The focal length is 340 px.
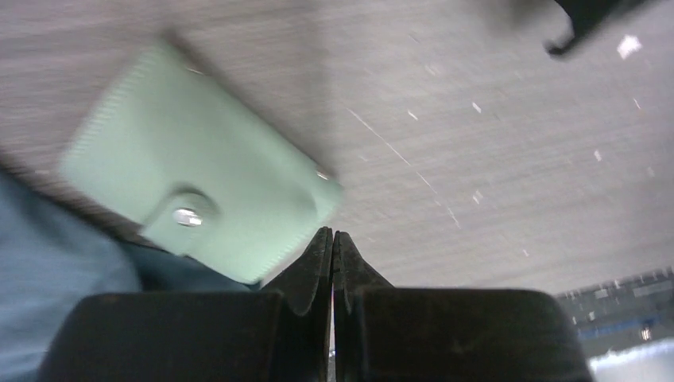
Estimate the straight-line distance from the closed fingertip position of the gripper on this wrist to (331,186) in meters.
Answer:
0.04

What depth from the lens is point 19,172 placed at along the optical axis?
0.15 meters

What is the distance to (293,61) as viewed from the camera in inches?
5.86

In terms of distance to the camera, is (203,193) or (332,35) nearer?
(332,35)

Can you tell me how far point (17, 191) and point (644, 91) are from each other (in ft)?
1.04

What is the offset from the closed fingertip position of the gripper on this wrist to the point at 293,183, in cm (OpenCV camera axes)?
(-2.0, -2.3, 3.0)

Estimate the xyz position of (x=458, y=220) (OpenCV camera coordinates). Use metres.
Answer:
(0.076, 0.017, 0.214)

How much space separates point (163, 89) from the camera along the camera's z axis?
14.5cm

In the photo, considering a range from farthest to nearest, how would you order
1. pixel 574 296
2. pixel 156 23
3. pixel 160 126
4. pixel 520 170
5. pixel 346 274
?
pixel 574 296 → pixel 520 170 → pixel 160 126 → pixel 156 23 → pixel 346 274

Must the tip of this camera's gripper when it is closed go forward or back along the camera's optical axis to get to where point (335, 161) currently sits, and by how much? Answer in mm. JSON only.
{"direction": "forward", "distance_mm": 28}

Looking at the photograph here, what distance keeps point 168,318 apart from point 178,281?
0.569 feet

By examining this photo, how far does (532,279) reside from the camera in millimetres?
259

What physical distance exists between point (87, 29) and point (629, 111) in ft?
0.89

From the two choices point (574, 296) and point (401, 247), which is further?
point (574, 296)

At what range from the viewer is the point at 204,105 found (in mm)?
152

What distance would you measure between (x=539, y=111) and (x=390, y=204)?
0.308ft

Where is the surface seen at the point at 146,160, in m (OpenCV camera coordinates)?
(-0.089, -0.015, 0.160)

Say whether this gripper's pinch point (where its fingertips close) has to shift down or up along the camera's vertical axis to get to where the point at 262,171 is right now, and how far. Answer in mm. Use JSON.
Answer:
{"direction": "up", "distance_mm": 29}

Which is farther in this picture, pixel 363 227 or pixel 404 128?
pixel 363 227

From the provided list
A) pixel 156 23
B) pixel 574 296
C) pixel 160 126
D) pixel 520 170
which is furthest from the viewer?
pixel 574 296

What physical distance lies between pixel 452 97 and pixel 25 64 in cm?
18.3

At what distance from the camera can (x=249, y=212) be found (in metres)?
0.18

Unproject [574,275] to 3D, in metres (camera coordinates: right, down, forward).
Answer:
(0.186, 0.064, 0.266)

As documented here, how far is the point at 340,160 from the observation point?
0.583ft

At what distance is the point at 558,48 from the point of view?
5.32 inches

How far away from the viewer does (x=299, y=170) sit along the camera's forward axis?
0.580 feet
